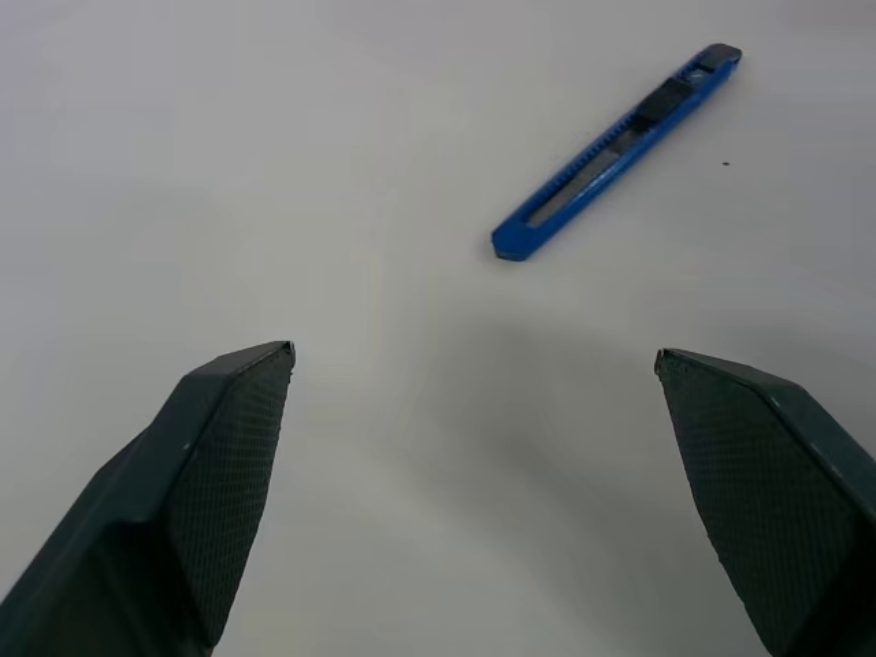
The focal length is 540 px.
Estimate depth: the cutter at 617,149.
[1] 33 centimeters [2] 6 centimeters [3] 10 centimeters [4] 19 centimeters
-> [4] 19 centimeters
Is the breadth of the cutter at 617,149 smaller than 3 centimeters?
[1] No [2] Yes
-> [2] Yes
